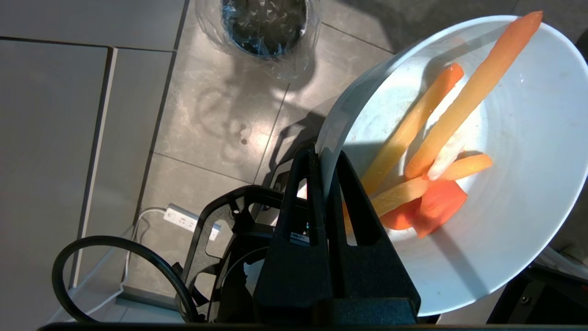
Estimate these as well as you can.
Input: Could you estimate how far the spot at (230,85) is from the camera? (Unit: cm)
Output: 98.1
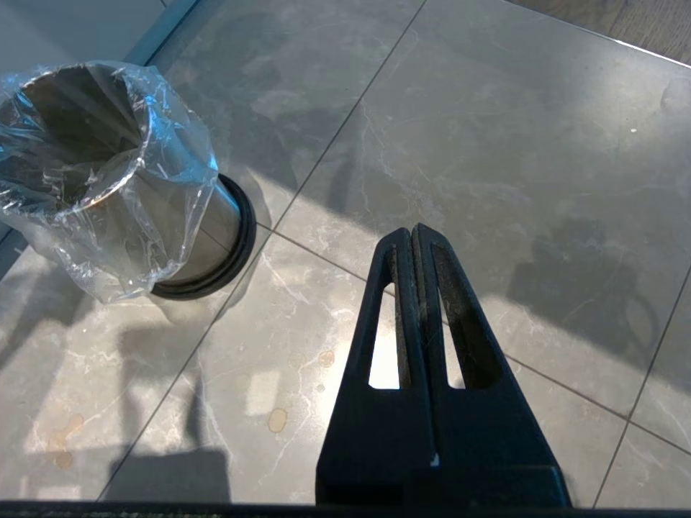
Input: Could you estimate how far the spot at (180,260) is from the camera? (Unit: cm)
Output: 56.6
